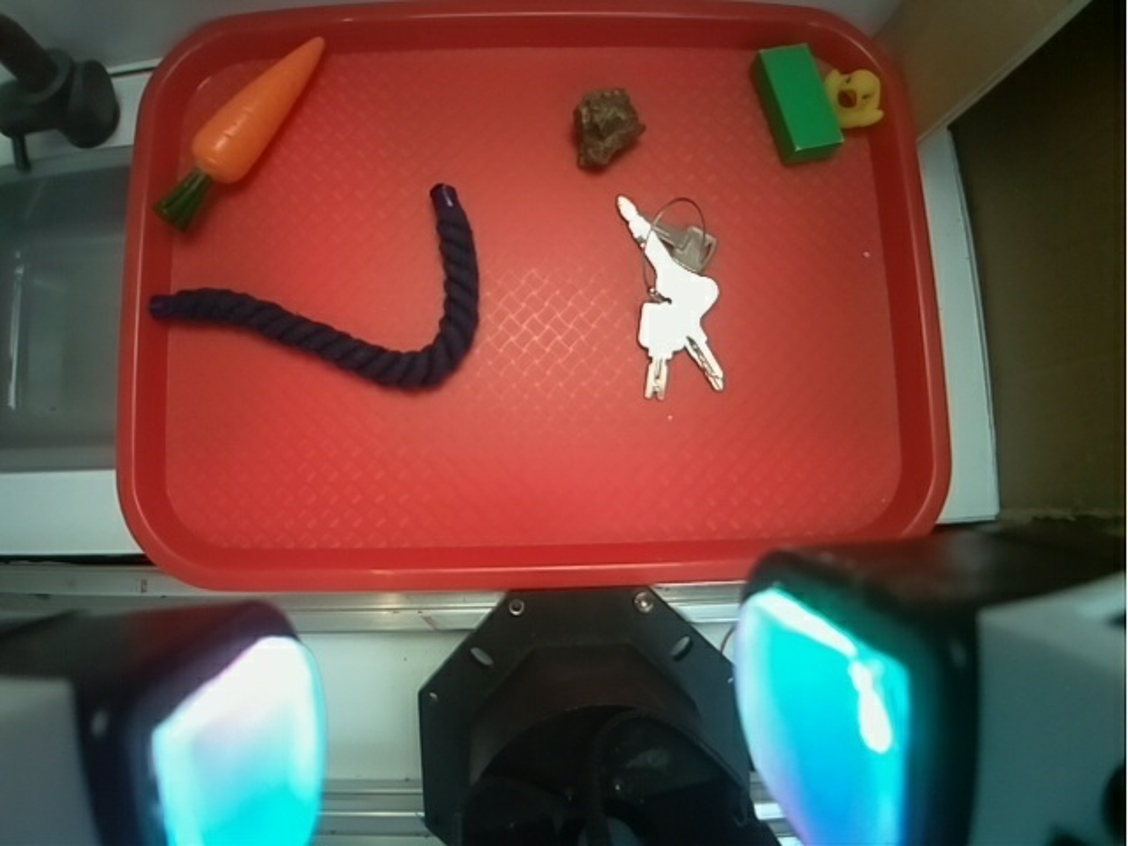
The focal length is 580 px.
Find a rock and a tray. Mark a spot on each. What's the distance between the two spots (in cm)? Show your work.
Rock: at (608, 129), depth: about 29.3 cm
Tray: at (531, 549), depth: about 28.9 cm
Difference in the image plane: about 21.7 cm
Depth difference = 29.3 - 28.9 = 0.4 cm
Straight-line distance = sqrt(difference in the image plane^2 + depth difference^2) = sqrt(21.7^2 + 0.4^2) = 21.7 cm
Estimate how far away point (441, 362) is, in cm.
28.7
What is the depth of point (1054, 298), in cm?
26.8
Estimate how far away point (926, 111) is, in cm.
29.2
